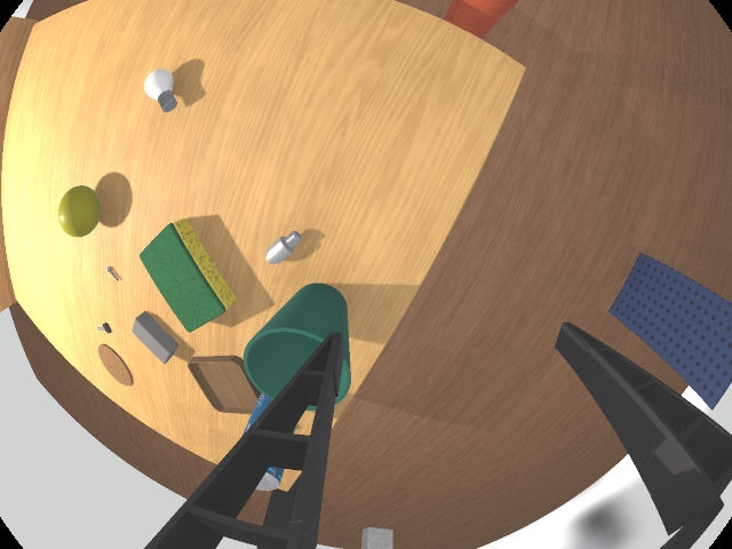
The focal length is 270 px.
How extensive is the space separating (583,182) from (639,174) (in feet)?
1.45

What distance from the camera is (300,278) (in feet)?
0.85

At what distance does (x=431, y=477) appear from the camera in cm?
161.4

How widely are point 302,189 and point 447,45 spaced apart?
189 millimetres

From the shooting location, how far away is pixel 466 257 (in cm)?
99.1

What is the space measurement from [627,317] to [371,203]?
150.4 centimetres

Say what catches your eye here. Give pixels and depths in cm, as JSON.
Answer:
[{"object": "plug", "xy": [283, 247], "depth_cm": 23.0}, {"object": "cup", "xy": [294, 349], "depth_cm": 24.2}, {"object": "bulb", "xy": [161, 88], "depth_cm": 16.6}, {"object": "sponge", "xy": [187, 276], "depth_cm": 23.0}, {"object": "key", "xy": [105, 327], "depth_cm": 30.5}, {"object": "tray", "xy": [224, 383], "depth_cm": 31.9}]

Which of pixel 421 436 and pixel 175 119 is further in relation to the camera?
pixel 421 436

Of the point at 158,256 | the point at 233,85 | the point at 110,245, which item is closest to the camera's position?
the point at 233,85

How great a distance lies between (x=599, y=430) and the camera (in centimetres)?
149.9

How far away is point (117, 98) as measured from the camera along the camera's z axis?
7.19 inches

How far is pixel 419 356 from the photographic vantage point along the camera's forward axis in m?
1.17

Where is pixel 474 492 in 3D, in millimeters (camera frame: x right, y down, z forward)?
(970, 1955, 1767)

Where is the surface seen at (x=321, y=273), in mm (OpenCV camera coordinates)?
(-42, -1, 257)

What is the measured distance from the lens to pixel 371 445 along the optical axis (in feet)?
4.73

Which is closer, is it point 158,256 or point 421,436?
point 158,256

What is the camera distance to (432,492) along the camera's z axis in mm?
1731

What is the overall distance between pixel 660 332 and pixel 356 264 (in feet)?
4.69
